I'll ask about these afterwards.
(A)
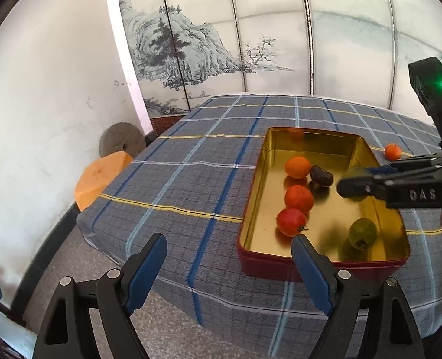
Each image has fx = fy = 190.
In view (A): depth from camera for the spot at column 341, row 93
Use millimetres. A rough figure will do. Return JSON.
{"value_mm": 782}

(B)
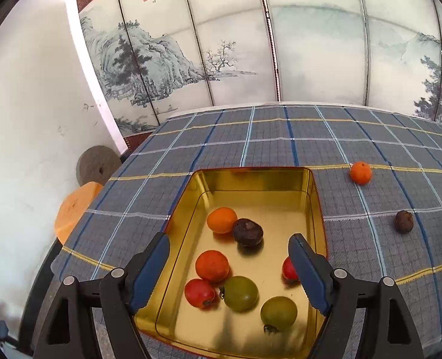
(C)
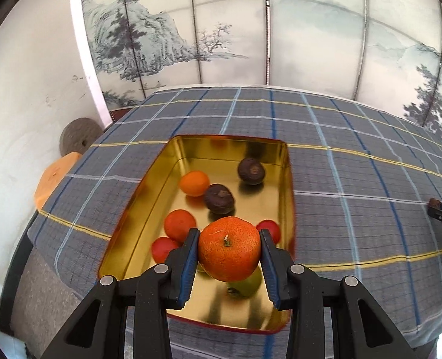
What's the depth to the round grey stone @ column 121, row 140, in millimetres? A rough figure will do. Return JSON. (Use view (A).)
{"value_mm": 1420}

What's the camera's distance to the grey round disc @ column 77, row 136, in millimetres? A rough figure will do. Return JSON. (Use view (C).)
{"value_mm": 1177}

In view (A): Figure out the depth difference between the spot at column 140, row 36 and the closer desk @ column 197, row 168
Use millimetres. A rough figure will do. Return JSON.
{"value_mm": 771}

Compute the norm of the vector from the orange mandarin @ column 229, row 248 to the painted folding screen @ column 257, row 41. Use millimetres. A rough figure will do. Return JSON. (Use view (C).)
{"value_mm": 998}

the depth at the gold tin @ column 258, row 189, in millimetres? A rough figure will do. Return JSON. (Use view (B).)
{"value_mm": 286}

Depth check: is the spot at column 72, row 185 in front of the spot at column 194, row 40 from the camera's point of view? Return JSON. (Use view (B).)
{"value": false}

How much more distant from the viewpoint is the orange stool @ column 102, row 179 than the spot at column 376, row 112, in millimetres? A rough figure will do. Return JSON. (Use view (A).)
{"value_mm": 236}

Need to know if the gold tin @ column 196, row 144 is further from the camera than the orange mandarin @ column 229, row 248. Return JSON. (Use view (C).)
{"value": true}

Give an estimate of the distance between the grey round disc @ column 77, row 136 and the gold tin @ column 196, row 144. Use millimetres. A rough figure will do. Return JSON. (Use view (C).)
{"value_mm": 1493}

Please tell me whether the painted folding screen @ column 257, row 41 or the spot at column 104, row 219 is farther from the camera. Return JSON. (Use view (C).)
{"value": "painted folding screen @ column 257, row 41"}

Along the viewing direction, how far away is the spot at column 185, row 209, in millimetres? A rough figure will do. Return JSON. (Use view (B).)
{"value_mm": 250}

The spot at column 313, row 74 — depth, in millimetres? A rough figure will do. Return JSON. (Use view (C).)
{"value_mm": 756}

